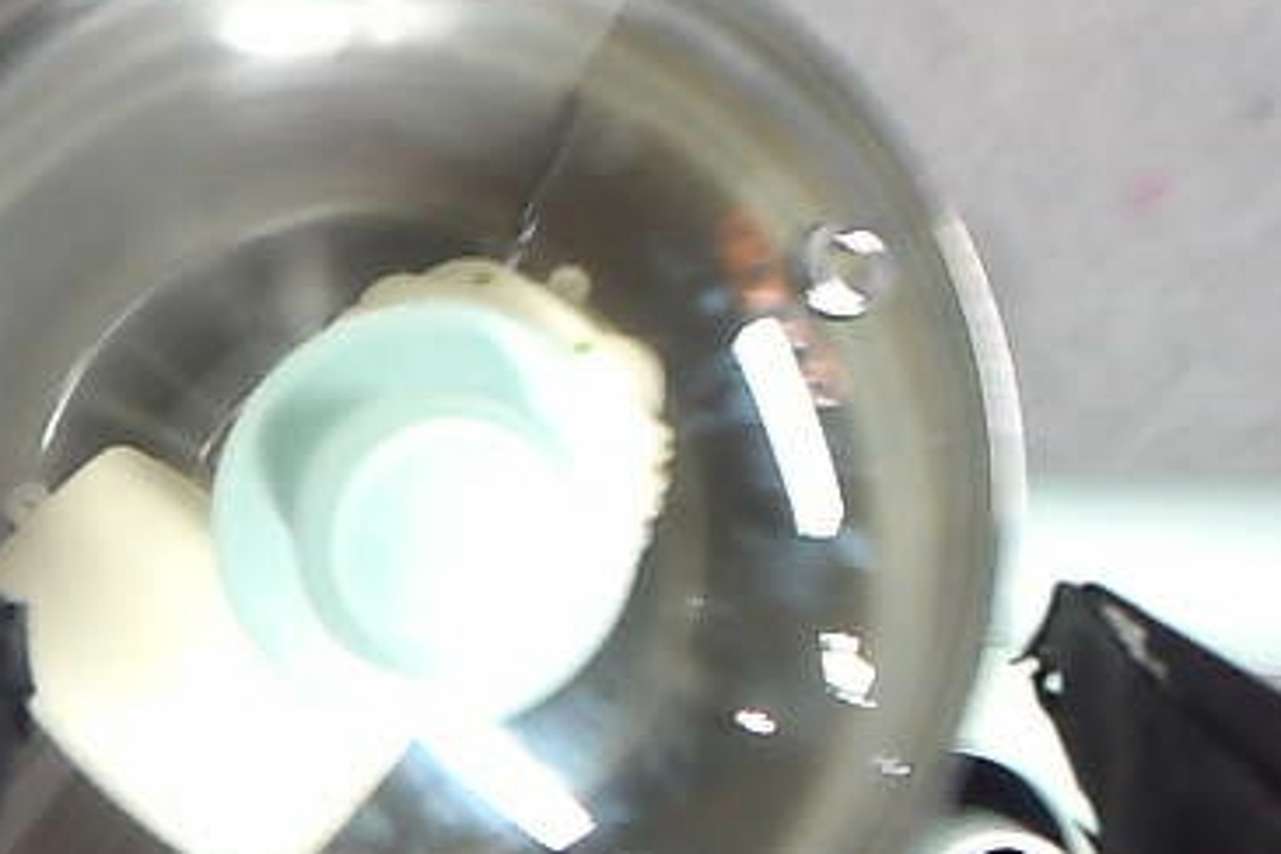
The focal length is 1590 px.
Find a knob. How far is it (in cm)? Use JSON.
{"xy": [449, 505], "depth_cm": 16.2}
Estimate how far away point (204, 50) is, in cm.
20.7
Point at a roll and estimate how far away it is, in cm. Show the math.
Position in the image: (152, 666)
Endpoints: (33, 513), (332, 837)
Size in the image = sqrt((332 - 33)**2 + (837 - 513)**2) = 441 px
True size ~ 6.0 cm
Depth = focal length * true size / size in the image = 1590 * 6.0 / 441 = 21.6 cm
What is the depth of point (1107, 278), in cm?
38.1
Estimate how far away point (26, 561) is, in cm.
21.5
